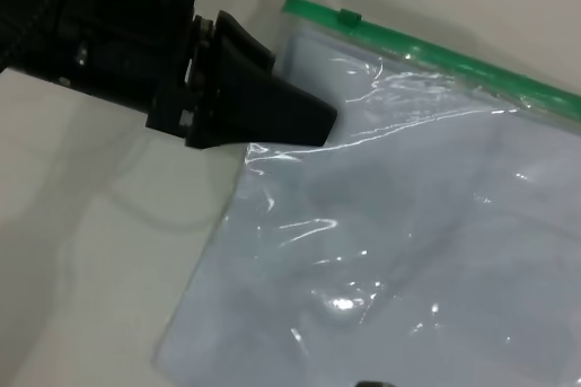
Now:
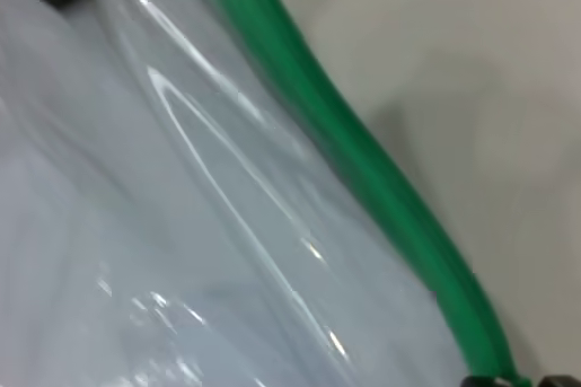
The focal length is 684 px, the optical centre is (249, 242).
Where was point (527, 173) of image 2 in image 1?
[517, 67]
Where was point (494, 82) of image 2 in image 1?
[475, 28]
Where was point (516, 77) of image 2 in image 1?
[486, 20]
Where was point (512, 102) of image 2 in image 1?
[490, 34]
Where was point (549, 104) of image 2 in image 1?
[512, 25]
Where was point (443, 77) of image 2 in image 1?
[444, 38]
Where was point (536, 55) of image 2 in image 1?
[492, 3]
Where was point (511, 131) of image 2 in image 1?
[497, 49]
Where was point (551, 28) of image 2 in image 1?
out of view
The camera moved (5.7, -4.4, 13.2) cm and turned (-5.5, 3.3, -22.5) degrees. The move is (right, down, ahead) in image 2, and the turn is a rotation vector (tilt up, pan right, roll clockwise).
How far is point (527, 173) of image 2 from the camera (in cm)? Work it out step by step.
Same point in image 1: (517, 67)
Lens distortion: small
Without the rotation = (517, 67) rotated by (5.5, -3.3, 22.5) degrees = (537, 111)
Parallax in y = 111 - 173 = -62 px
Pixels from centre = 111 - 242 = -131 px
Depth = (focal length · move down - pixels from centre · move ahead) / parallax = (684 · (-4.4) - (-131) · 13.2) / (-62) = (-3009.6 - (-1729.2)) / (-62) = -1280.4 / (-62) = 20.7 cm
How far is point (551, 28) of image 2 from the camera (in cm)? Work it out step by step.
Same point in image 1: out of view, so can't triangulate
Depth by eye ≈ 21.3 cm
